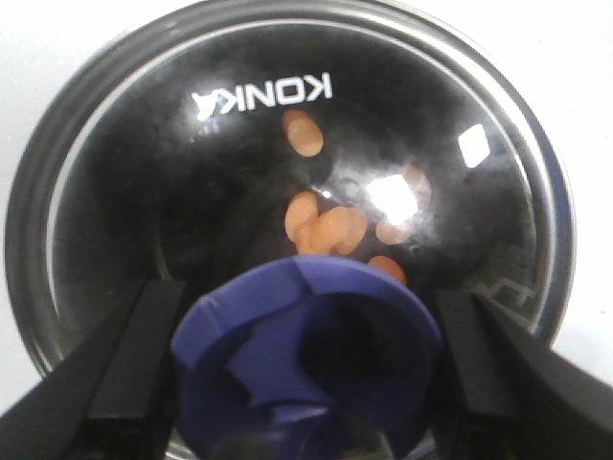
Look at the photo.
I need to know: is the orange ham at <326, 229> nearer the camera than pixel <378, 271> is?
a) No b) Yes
a)
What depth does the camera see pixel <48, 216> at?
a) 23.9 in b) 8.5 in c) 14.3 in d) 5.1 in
b)
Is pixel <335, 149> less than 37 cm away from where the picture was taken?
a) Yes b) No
a)
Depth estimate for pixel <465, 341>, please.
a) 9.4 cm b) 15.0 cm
a)
